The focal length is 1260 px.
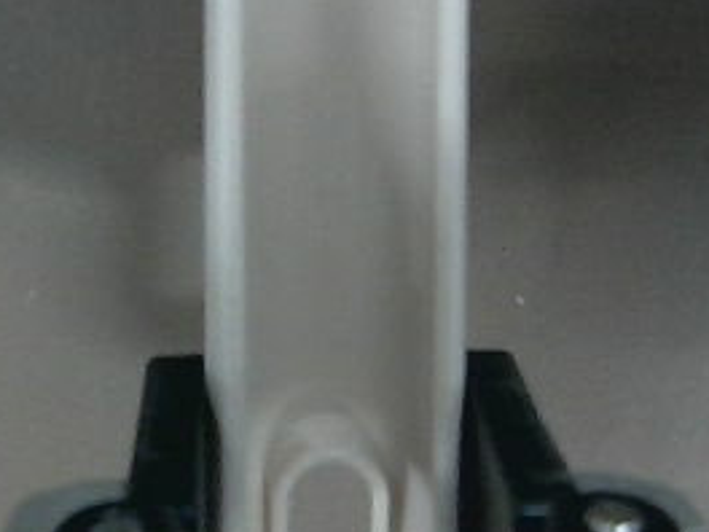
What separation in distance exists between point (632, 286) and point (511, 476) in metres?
0.112

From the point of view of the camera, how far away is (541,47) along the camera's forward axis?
217 mm

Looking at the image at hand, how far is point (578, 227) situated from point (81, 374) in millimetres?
95

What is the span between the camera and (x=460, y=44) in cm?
15.1

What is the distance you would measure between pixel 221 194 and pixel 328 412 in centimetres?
3.0

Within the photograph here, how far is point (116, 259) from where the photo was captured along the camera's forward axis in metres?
0.226

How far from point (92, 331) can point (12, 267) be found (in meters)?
0.019

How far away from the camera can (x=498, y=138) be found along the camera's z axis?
0.222m

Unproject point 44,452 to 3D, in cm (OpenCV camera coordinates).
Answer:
(-5.9, 3.5, 24.0)

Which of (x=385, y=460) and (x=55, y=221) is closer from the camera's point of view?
(x=385, y=460)

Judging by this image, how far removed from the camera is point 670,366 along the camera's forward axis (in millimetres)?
241

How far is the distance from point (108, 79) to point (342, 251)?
0.078 meters

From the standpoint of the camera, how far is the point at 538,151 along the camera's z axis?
0.224 meters

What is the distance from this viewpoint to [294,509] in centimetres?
24.7

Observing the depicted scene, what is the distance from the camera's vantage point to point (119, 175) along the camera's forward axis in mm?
220

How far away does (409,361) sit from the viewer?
0.156m

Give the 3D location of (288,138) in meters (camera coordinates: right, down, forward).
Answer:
(-0.008, -0.015, 0.151)

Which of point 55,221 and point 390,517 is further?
point 55,221

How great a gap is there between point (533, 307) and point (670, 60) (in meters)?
0.051

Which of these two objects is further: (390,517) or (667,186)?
(667,186)

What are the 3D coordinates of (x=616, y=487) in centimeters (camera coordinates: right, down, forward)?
(2.4, 2.0, 12.2)
